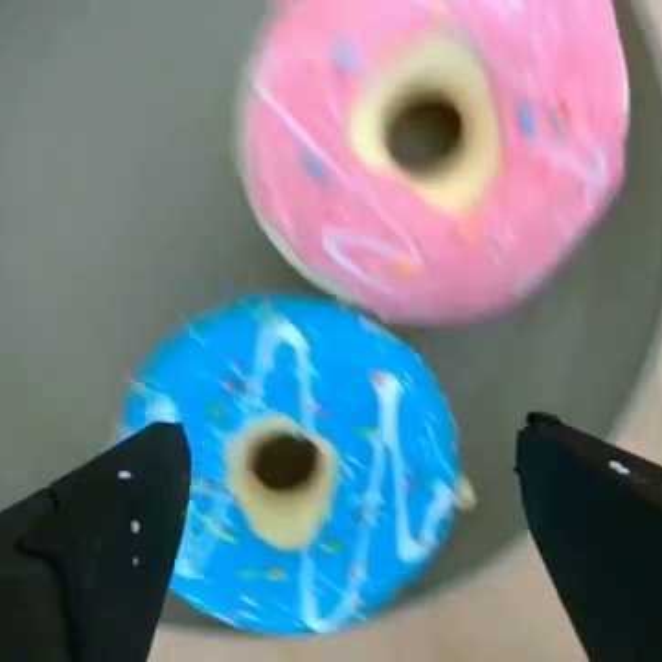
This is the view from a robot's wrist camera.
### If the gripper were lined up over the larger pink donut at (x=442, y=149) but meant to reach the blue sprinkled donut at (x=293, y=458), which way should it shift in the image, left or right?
Left

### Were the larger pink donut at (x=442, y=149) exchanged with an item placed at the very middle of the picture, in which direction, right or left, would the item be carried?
Right

